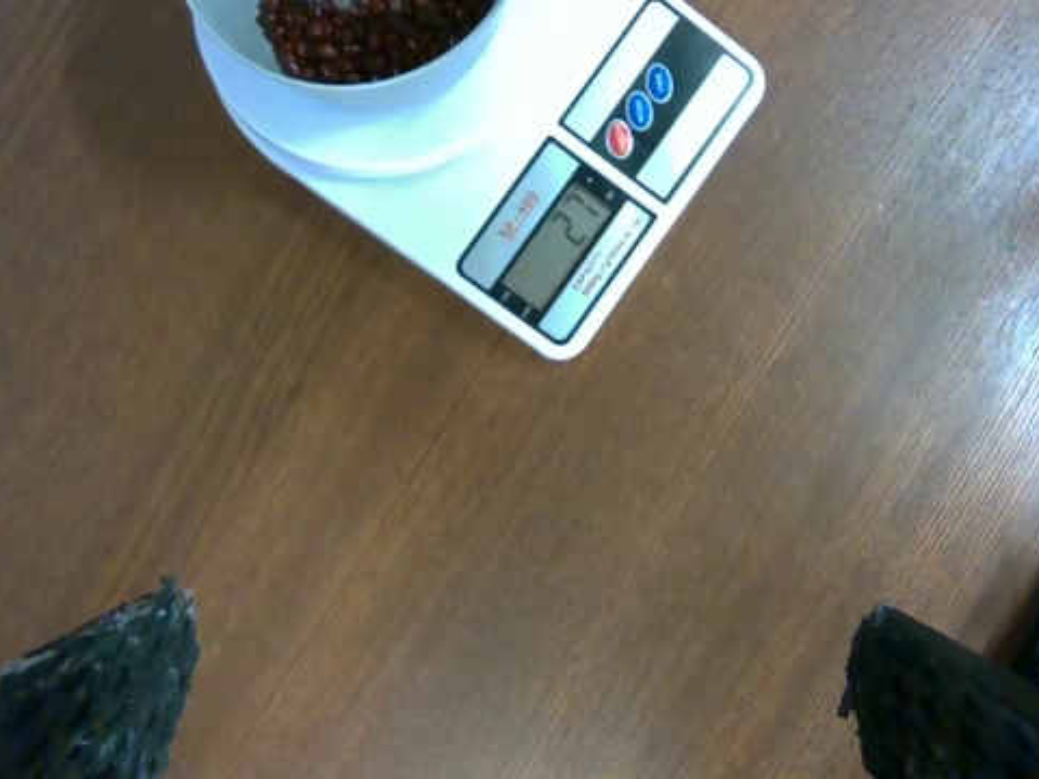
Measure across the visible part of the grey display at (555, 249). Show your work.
Real size ≈ 5.2 cm
Edges: (521, 297), (594, 196)
Size in the image = √((594 − 521)² + (297 − 196)²) = 125 px
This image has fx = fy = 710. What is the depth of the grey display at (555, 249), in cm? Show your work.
Depth = focal length × real size / size in the image = 710 × 5.2 / 125 = 29.5 cm
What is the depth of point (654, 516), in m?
0.30
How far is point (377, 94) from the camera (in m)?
0.24
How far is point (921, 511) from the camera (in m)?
0.30
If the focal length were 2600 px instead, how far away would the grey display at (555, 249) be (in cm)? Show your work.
Depth = focal length × real size / size in the image = 2600 × 5.2 / 125 = 108.2 cm
